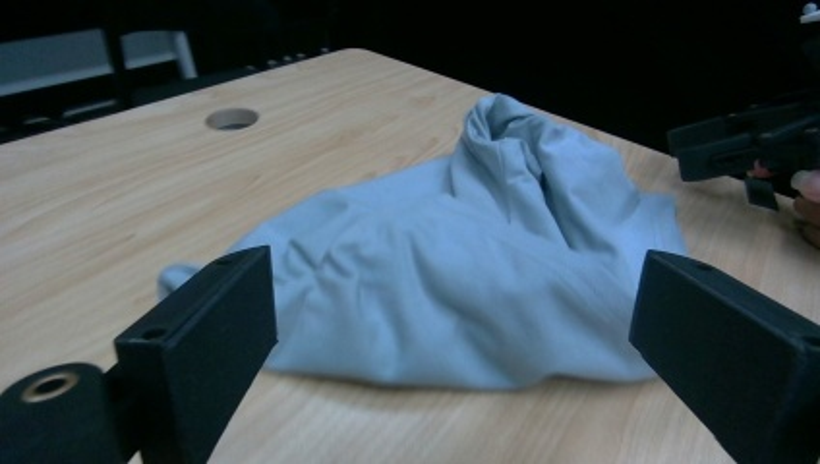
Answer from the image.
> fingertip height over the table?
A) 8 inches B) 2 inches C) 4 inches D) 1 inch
C
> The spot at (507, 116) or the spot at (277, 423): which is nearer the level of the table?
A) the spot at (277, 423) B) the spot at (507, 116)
A
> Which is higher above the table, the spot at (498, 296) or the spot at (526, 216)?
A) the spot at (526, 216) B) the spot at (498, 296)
B
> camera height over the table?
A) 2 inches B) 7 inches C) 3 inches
B
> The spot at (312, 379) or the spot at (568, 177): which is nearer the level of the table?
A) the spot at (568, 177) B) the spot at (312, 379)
B
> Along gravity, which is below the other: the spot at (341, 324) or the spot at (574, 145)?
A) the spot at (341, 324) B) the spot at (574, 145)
A
